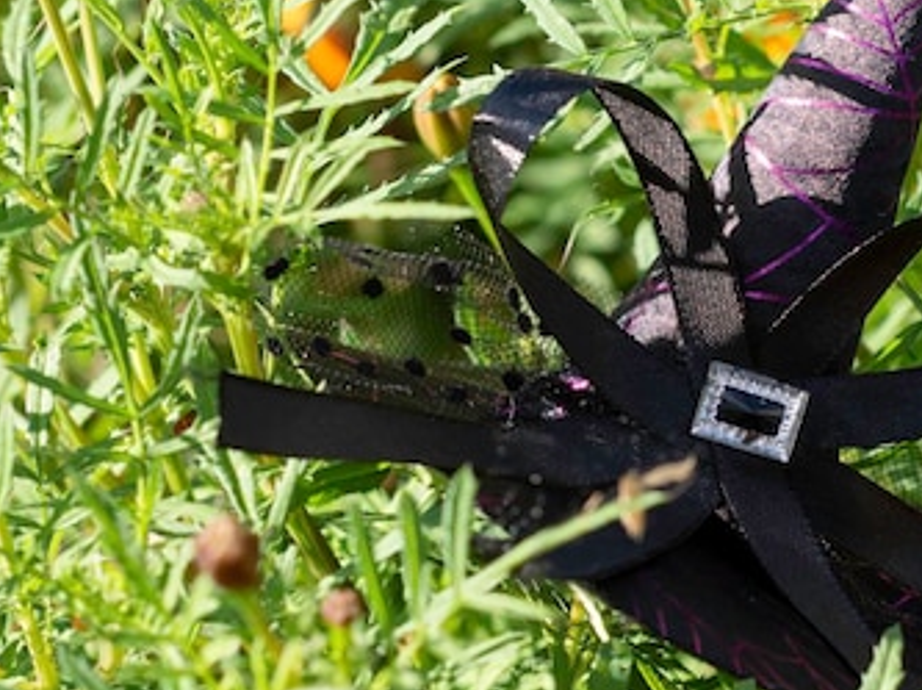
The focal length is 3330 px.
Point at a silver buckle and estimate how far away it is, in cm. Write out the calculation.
Position in the image: (748, 411)
Edges: (701, 394), (796, 428)
Size in pixels = √((796 - 701)² + (428 - 394)²) = 101 px
Real size ≈ 1.7 cm
Distance from the camera = focal length · real size / size in pixels = 3330 · 1.7 / 101 = 56.0 cm
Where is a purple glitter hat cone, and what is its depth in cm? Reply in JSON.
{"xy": [843, 103], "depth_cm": 58.5}
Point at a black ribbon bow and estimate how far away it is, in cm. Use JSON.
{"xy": [754, 375], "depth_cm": 56.6}
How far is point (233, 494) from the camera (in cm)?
57.7
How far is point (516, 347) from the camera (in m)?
0.581
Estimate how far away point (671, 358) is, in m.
0.577
